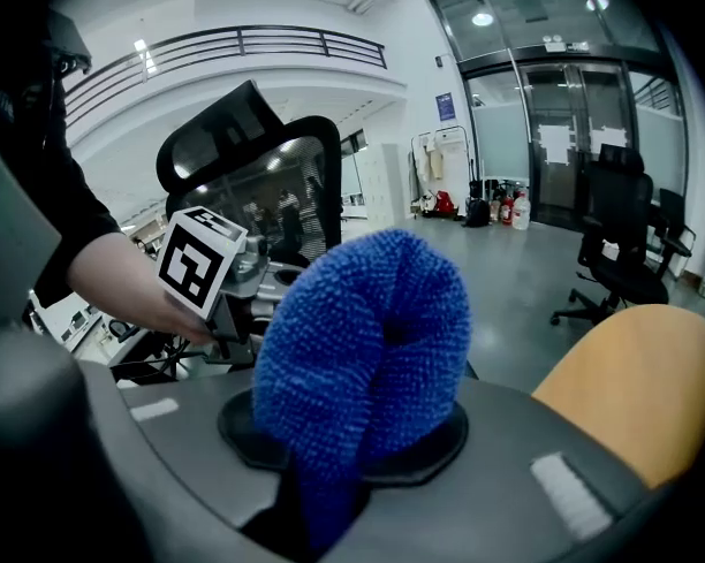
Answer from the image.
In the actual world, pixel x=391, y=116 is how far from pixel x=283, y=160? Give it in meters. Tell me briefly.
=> Looks like 3.95 metres.
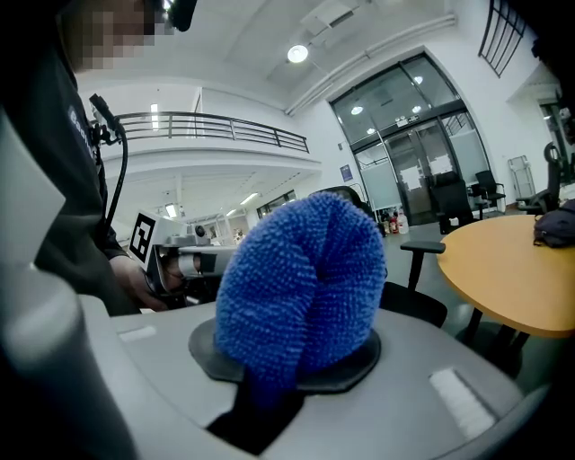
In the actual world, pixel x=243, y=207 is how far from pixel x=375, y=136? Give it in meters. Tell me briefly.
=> Looks like 4.98 metres.
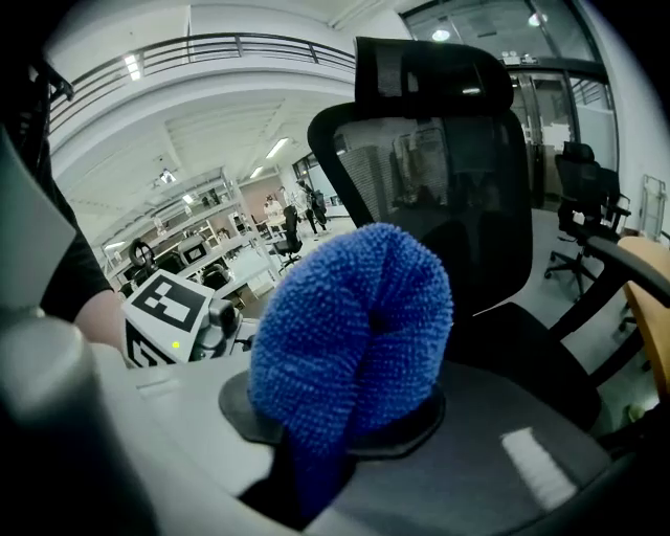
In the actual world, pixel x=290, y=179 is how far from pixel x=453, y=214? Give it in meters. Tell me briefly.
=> Looks like 6.15 metres.
